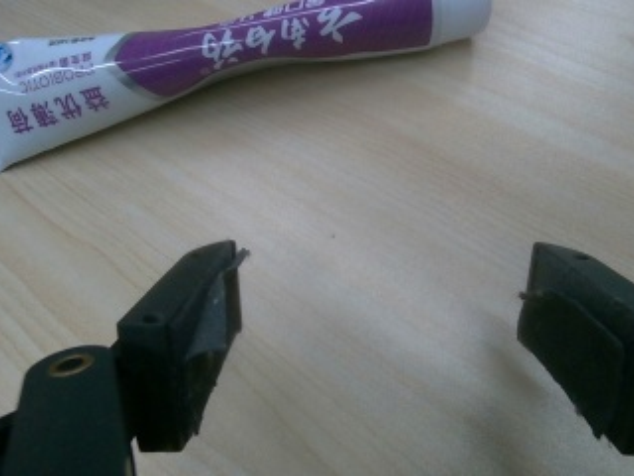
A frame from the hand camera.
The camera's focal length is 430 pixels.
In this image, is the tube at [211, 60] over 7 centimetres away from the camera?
Yep.

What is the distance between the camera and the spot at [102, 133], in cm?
That's 17.2 centimetres.

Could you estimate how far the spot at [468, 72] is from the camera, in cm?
That's 15.8 centimetres.

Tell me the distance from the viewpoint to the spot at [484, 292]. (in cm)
That's 12.0 centimetres.

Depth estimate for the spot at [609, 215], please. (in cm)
The depth is 12.4 centimetres.

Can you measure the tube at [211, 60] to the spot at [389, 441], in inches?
My estimate is 5.1 inches.

